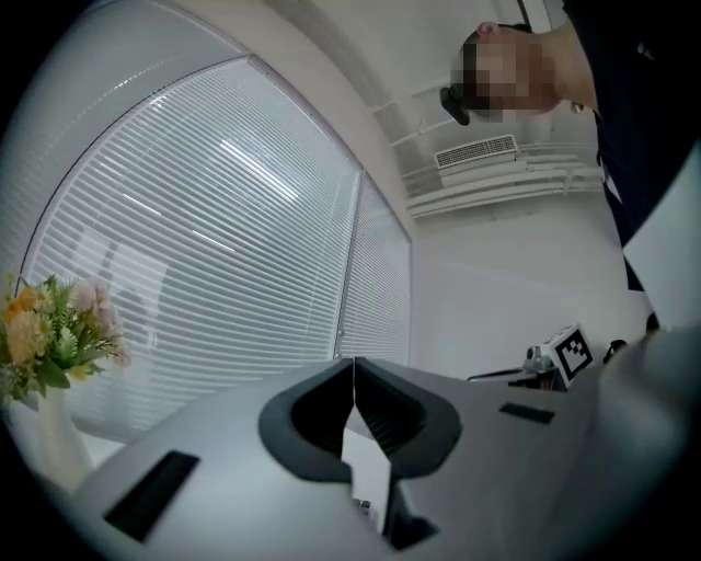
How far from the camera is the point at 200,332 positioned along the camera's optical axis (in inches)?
12.76

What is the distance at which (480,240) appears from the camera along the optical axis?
162.0 centimetres

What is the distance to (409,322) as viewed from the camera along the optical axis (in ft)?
5.058

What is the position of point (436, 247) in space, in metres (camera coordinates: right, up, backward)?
(1.046, 0.425, -1.885)

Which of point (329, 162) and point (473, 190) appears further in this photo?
point (473, 190)

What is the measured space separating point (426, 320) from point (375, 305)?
37.65 inches

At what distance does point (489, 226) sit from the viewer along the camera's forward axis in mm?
1603

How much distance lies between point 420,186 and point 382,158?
80.2 cm

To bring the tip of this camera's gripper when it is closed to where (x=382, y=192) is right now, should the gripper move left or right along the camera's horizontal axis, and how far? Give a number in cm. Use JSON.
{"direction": "right", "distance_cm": 25.0}

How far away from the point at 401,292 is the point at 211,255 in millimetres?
1338

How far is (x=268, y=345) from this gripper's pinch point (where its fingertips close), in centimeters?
48.1

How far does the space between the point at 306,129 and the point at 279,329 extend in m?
0.942

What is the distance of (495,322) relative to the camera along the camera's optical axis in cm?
131.0

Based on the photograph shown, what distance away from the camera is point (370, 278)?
3.321 feet

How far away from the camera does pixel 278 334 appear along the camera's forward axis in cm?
51.1

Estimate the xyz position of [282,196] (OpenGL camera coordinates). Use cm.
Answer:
(-26.0, 31.8, -55.2)

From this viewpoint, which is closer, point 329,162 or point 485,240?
point 329,162

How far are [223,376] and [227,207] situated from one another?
481 mm

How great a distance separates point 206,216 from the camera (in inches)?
13.73

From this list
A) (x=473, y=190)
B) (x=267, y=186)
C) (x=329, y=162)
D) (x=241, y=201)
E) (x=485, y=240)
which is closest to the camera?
(x=241, y=201)

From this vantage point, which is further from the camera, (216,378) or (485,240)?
(485,240)

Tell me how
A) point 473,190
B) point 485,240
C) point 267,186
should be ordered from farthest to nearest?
point 485,240, point 473,190, point 267,186

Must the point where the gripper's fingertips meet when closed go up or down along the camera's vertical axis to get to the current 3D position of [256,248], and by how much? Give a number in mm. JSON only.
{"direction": "up", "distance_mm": 158}

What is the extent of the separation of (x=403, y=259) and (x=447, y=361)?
1123 mm

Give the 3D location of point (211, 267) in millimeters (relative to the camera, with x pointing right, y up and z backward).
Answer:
(-371, 36, -363)

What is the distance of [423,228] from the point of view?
2.068 metres

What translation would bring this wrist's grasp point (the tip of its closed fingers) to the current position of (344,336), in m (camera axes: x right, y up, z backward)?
(-0.042, -0.215, -0.663)
